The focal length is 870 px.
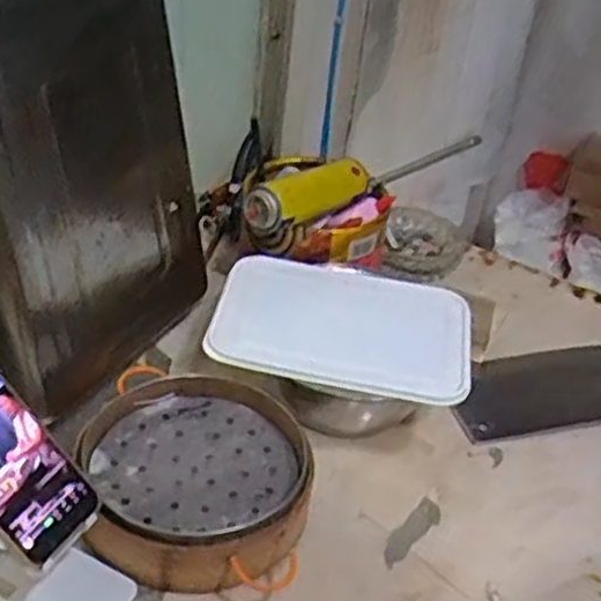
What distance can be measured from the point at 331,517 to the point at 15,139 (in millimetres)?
363

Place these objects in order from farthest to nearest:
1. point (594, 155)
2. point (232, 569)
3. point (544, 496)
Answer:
point (594, 155) → point (544, 496) → point (232, 569)

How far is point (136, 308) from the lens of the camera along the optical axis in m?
0.733

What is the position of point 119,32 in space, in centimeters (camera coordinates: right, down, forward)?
(-13.9, -20.5, 67.8)

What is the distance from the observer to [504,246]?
1.941m

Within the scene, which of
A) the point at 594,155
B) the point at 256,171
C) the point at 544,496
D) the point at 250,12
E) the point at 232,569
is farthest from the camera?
the point at 594,155

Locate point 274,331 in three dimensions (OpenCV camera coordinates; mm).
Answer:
(-21, 25, 703)

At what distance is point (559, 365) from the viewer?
2.775 ft

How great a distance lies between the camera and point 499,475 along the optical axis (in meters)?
0.730

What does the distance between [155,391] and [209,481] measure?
94 mm

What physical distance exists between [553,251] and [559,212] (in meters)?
0.086

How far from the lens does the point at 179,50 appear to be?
3.280ft

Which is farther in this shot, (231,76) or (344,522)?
(231,76)

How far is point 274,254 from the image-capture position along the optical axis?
807 mm

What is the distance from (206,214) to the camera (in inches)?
38.21

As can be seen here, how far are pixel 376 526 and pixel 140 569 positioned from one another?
19.2 centimetres

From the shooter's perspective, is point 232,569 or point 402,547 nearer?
point 232,569

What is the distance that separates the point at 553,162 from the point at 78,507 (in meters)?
1.530

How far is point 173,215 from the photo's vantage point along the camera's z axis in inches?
29.80

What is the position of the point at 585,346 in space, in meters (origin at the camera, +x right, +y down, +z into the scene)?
(0.286, 0.046, 0.884)

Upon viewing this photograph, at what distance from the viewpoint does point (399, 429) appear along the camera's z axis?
752mm

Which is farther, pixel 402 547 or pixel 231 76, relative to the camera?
pixel 231 76

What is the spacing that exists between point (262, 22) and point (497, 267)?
1.229 feet
